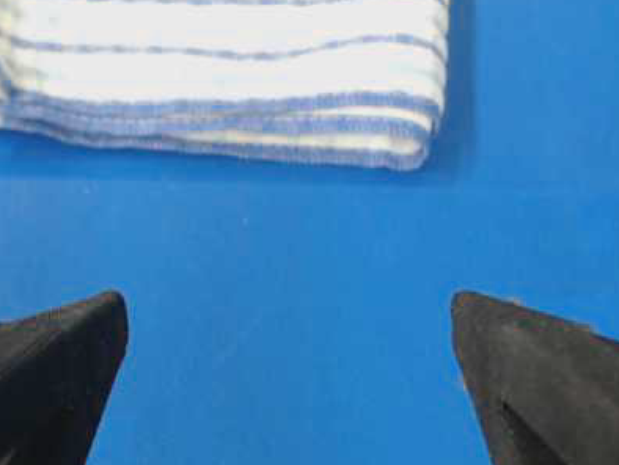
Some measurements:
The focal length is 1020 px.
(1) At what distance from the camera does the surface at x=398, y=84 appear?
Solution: 14.1 inches
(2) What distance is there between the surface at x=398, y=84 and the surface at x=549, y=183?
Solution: 2.5 inches
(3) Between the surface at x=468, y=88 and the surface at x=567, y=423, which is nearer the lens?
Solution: the surface at x=567, y=423
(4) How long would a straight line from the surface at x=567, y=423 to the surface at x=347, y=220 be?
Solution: 9.6 inches
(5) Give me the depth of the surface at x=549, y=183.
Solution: 14.2 inches
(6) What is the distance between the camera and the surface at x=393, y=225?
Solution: 13.8 inches
